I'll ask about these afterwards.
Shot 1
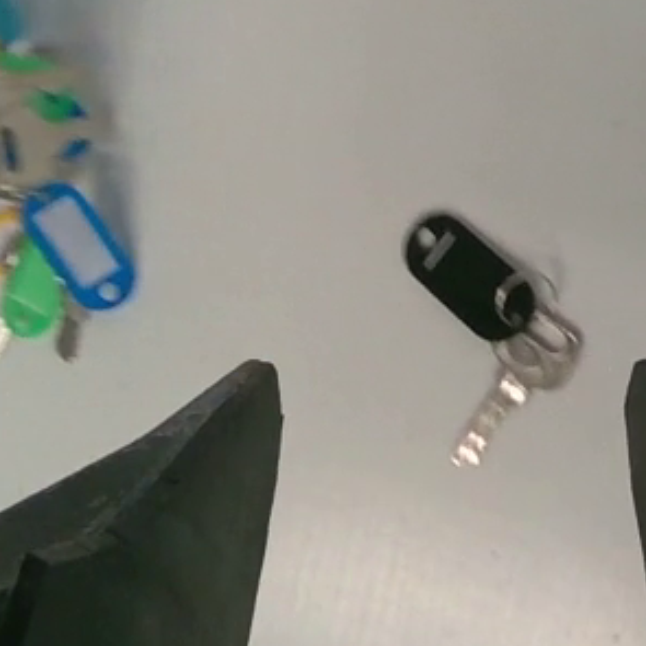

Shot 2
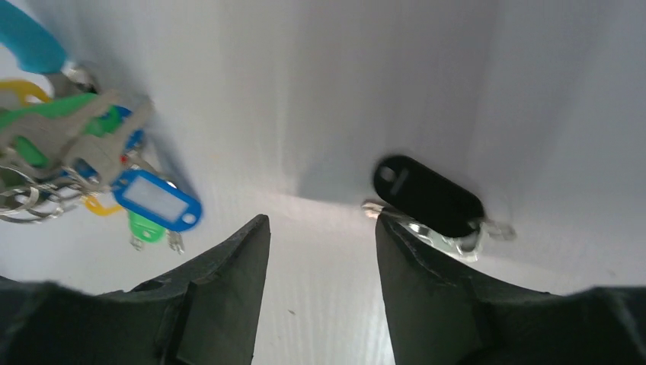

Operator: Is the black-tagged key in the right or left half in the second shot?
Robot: right
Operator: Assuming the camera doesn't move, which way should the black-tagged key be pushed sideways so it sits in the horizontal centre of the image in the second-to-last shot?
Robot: left
